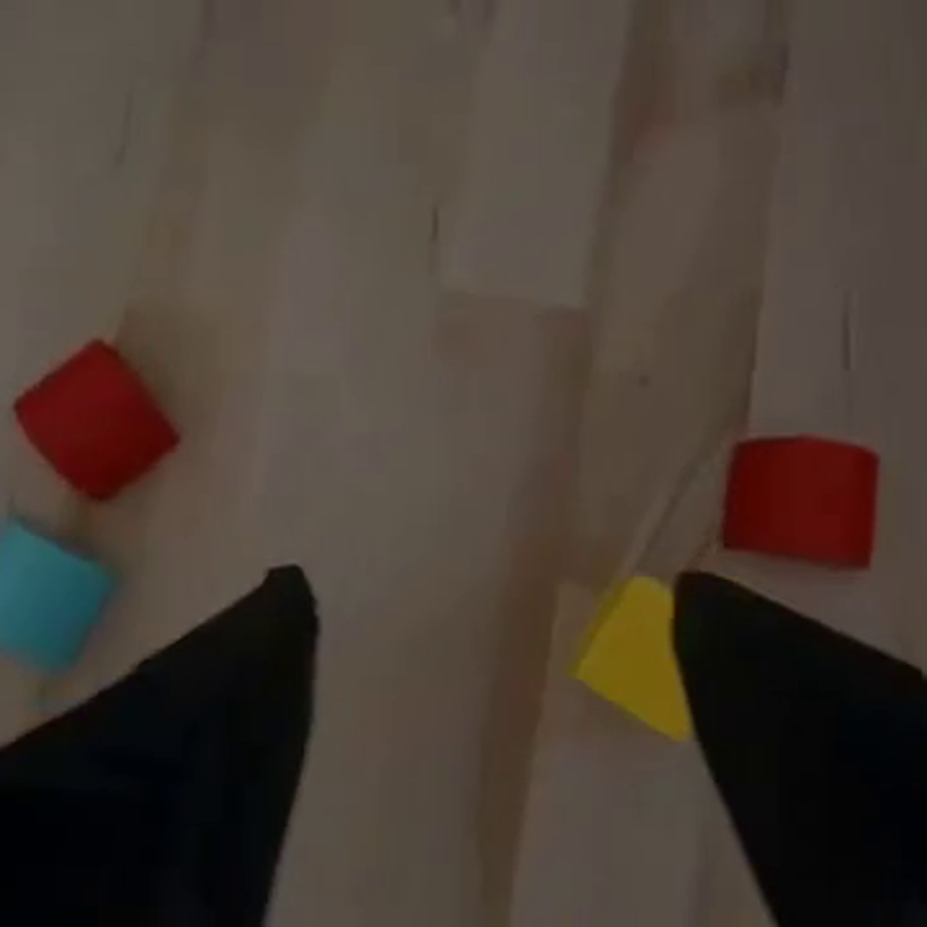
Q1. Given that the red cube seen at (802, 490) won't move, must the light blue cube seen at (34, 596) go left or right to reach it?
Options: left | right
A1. right

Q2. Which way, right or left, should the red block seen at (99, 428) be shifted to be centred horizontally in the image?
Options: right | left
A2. right

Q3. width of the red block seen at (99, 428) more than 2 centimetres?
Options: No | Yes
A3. Yes

